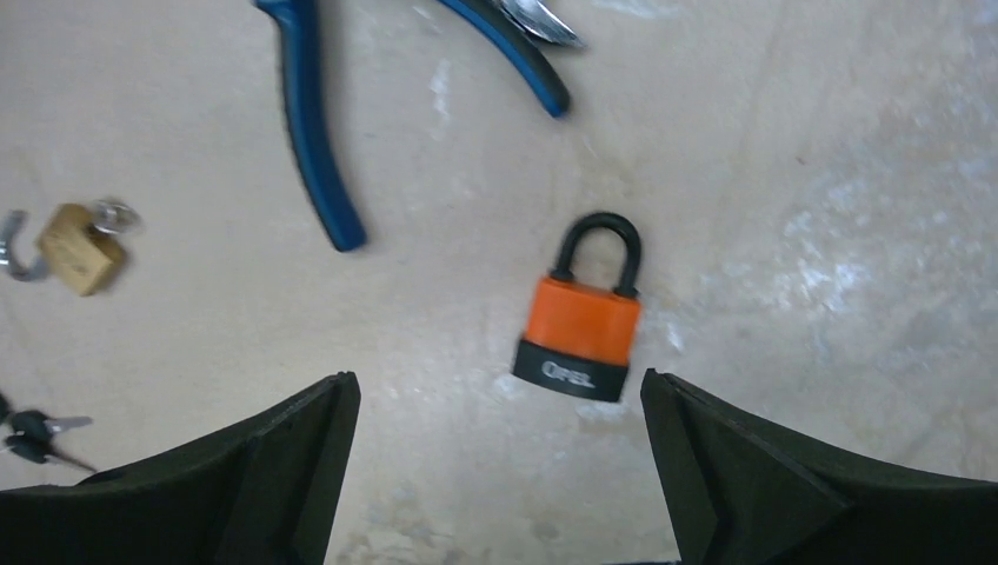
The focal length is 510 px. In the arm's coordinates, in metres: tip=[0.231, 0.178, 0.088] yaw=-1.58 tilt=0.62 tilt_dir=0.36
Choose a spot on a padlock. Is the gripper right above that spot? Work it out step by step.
Padlock: pixel (573, 352)
Spot straight below the gripper: (538, 322)
Error right in the image ≈ 0.015 m
Error up in the image ≈ -0.011 m
Image right, in the arm's axes = (cos(yaw), sin(yaw)) = (cos(-1.58), sin(-1.58)) = (-0.009, -1.000)
Image up, in the arm's axes = (-sin(yaw), cos(yaw)) = (1.000, -0.009)
Move = error right * image right + error up * image up = 0.015 * (-0.009, -1.000) + (-0.011) * (1.000, -0.009) = (-0.011, -0.015) m
New position = tip + move = (0.231, 0.178) + (-0.011, -0.015) = (0.220, 0.163) m
Distance to move = sqrt((-0.011)^2 + (-0.015)^2) = 0.019 m
Lined up (within 0.02 m)? 0.019 < 0.02, so yes
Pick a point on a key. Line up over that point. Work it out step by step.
Key: pixel (32, 424)
Spot straight below the gripper: (538, 322)
Error right in the image ≈ -0.304 m
Error up in the image ≈ -0.089 m
Image right, in the arm's axes = (cos(yaw), sin(yaw)) = (cos(-1.58), sin(-1.58)) = (-0.009, -1.000)
Image up, in the arm's axes = (-sin(yaw), cos(yaw)) = (1.000, -0.009)
Move = error right * image right + error up * image up = -0.304 * (-0.009, -1.000) + (-0.089) * (1.000, -0.009) = (-0.086, 0.305) m
New position = tip + move = (0.231, 0.178) + (-0.086, 0.305) = (0.145, 0.483) m
Distance to move = sqrt((-0.086)^2 + 0.305^2) = 0.317 m
Lined up before moving (within 0.02 m)? 0.317 >= 0.02, so no
